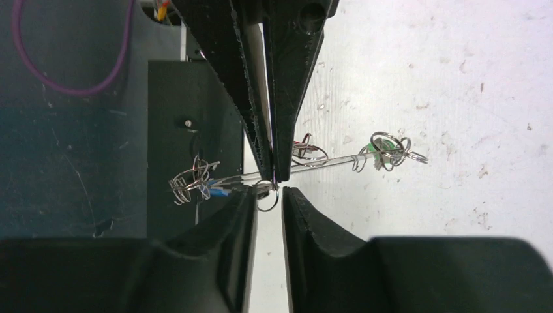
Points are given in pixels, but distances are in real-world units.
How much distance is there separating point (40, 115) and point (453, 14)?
1.995ft

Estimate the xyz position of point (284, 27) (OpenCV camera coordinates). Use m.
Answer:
(0.003, -0.039, 0.085)

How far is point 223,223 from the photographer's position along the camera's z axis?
0.093 m

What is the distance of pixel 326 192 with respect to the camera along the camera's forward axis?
405mm

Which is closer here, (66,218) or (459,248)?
(459,248)

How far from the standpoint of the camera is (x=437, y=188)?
1.344 feet

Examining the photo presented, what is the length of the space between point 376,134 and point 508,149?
0.661ft

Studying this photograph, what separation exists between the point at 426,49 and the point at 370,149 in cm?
16.7

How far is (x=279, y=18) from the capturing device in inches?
3.29

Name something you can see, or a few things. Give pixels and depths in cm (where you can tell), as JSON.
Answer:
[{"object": "blue tag", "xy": [215, 191]}, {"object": "green tag", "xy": [380, 150], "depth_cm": 40.6}, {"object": "red tag", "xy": [301, 145], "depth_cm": 40.0}]

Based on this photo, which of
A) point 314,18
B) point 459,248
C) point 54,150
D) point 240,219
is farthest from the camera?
point 54,150

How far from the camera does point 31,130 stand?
39.1cm

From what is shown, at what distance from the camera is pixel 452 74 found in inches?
16.12

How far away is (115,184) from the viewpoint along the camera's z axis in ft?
1.294

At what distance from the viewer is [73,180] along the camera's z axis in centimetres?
39.3

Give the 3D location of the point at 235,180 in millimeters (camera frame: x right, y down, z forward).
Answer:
(-54, 34, 399)

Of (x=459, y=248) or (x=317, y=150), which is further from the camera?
(x=317, y=150)

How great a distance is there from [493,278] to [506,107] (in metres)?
0.504
